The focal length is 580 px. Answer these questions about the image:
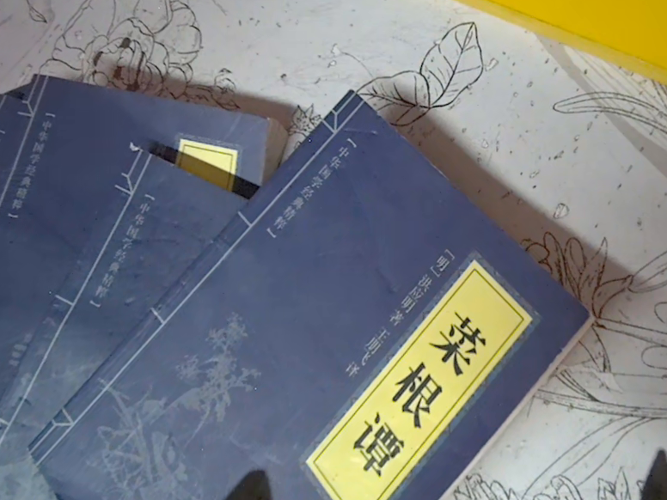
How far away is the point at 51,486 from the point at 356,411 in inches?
4.86

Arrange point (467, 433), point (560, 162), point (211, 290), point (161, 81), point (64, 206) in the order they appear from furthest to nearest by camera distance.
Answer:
point (161, 81) → point (64, 206) → point (211, 290) → point (560, 162) → point (467, 433)

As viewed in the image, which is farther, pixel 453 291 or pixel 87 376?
pixel 87 376

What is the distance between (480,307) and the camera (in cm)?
20.3

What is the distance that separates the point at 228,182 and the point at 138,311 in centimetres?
6.1

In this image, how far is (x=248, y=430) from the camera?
9.25 inches

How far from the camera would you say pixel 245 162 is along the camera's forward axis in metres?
0.271

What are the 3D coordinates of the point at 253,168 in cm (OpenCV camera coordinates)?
(-3.3, -3.5, 27.0)

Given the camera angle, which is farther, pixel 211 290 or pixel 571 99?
pixel 211 290

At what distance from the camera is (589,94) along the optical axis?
22.2 cm

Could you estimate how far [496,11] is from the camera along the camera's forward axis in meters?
0.241

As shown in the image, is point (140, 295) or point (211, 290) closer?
point (211, 290)

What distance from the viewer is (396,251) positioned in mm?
221

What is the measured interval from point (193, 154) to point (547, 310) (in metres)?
0.173

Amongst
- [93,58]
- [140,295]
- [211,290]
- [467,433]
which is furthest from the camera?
[93,58]

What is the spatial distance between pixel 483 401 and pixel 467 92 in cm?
12.4

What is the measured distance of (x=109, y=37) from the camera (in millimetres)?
355

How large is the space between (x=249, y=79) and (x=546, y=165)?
159 mm

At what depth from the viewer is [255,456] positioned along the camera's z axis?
9.15 inches

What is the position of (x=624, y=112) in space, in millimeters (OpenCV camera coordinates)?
(118, -52, 213)

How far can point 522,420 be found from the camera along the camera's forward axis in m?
0.214

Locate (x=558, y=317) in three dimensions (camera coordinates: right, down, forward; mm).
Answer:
(76, 21, 188)
